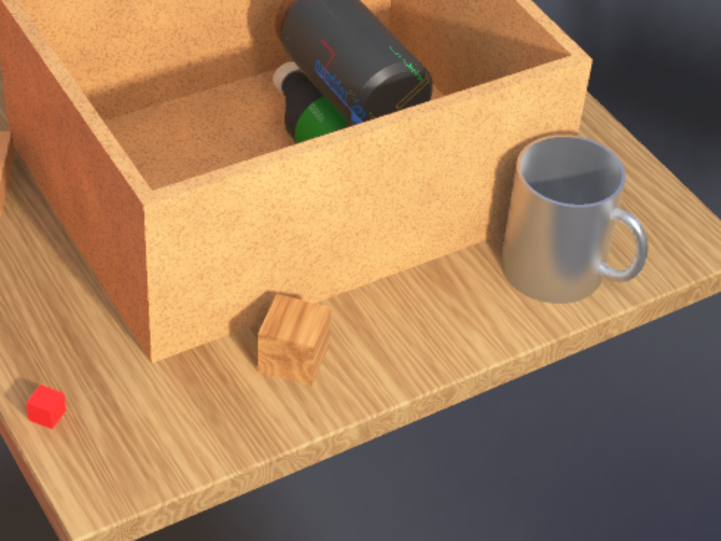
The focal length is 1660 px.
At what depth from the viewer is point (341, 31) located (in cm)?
140.2

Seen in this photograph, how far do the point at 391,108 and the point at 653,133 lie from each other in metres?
1.408

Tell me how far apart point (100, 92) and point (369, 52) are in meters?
0.269

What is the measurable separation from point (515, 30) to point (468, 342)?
27.8 centimetres

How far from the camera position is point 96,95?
149.7cm

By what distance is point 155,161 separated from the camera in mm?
1486

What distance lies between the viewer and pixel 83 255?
140.0cm

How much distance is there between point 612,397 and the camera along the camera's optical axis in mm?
2303

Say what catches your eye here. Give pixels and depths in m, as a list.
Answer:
- mug (565, 235): 1.336 m
- cube (294, 339): 1.284 m
- jar (350, 52): 1.387 m

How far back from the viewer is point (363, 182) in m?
1.307

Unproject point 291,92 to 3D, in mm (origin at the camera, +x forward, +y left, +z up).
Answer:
(1489, 62, 160)

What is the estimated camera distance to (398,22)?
1.610 meters

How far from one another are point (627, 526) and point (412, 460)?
0.970ft

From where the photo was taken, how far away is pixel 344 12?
4.650 feet

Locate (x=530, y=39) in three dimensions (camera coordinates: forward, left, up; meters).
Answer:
(1.407, -0.144, 0.197)
